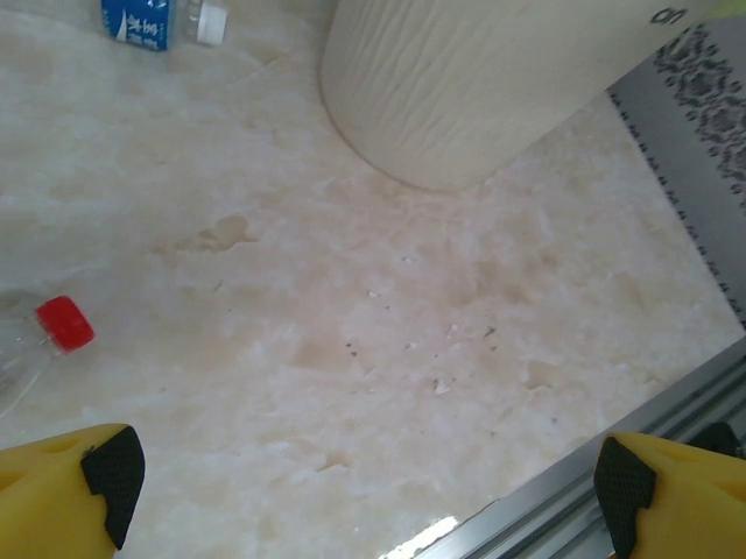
Operator: how far is the red cap located at (64,325) off the gripper centerline, left or right?
A: left 17.2 cm B: right 17.2 cm
Robot: A
Operator: Ignoring left-right and up-down, how far ahead of the fingers along the gripper's axis is the red cap located at (64,325)?
A: 32.9 cm B: 22.2 cm C: 15.0 cm D: 10.2 cm
Robot: C
